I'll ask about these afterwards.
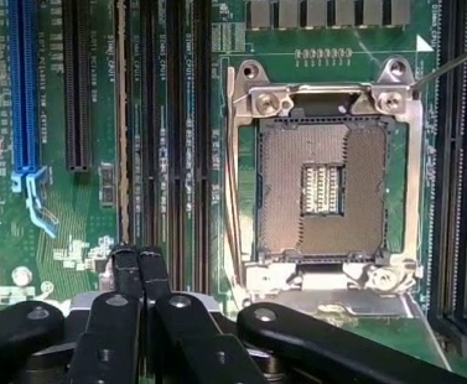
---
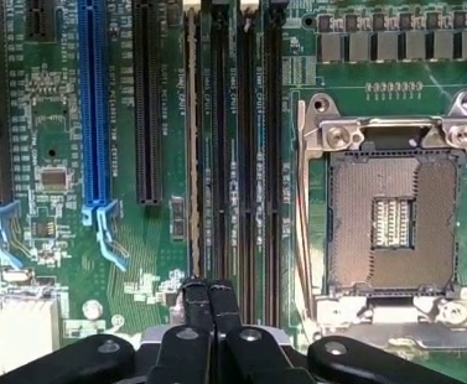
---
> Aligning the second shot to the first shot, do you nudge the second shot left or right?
left
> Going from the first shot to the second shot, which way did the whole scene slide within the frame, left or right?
right
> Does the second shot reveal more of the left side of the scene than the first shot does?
yes
